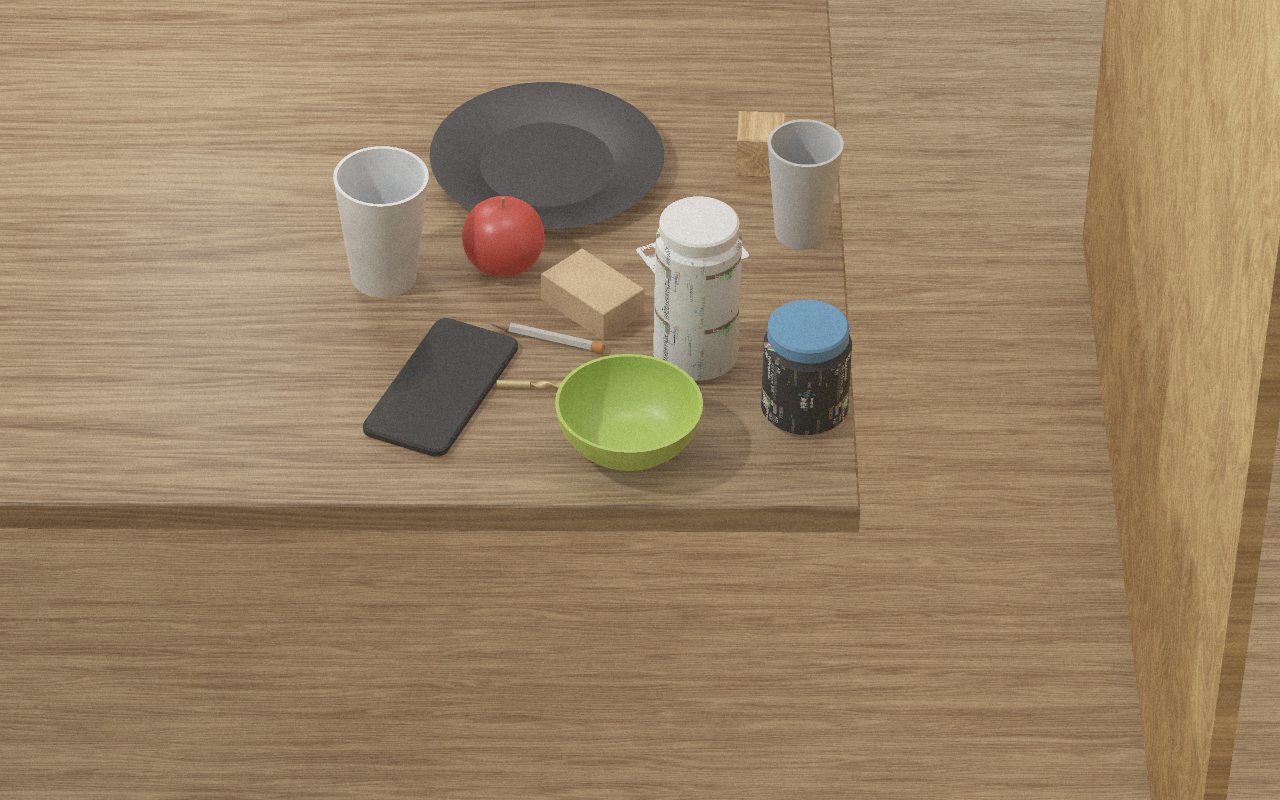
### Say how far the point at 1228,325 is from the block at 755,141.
48 centimetres

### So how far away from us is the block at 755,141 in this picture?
423 centimetres

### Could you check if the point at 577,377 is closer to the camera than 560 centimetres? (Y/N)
Y

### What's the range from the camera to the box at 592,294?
408 centimetres

